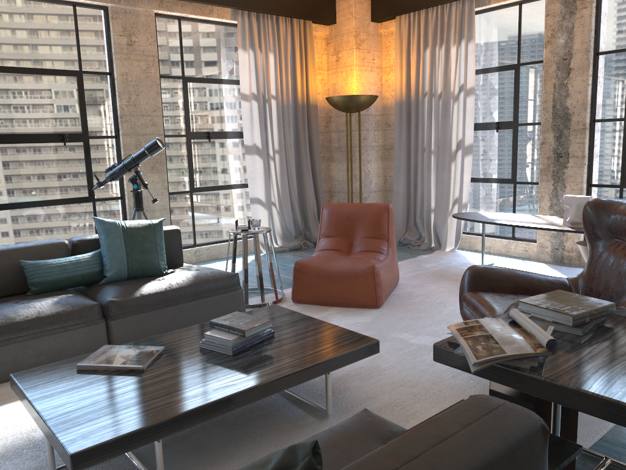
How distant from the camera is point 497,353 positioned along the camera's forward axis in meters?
1.74

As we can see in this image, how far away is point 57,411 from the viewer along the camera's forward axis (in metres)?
2.10

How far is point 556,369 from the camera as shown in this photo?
5.68ft

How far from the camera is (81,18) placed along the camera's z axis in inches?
205

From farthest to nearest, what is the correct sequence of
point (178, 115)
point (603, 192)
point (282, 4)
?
point (282, 4) → point (178, 115) → point (603, 192)

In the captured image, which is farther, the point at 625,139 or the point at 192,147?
the point at 192,147

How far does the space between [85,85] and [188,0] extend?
138cm

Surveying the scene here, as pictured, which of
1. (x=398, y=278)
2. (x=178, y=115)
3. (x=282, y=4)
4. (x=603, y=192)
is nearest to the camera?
(x=398, y=278)

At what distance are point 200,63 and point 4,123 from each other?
214cm

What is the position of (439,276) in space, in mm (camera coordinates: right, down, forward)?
(1211, 400, 5177)

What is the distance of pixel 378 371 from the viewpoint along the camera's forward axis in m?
3.11

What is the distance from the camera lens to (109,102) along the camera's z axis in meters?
5.47

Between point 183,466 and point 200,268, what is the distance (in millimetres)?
2090

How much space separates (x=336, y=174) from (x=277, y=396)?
4801mm

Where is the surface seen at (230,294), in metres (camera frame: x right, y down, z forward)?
(-0.61, 0.44, 4.05)

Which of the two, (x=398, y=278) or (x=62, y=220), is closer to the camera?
(x=398, y=278)

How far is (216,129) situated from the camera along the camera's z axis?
248 inches

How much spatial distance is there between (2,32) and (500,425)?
5.29 metres

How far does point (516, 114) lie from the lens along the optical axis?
585 cm

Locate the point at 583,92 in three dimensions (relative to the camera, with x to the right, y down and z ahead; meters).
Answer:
(2.60, -1.37, 5.22)

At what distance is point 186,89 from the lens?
236 inches

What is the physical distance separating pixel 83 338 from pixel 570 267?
4531 millimetres

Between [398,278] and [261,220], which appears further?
[261,220]
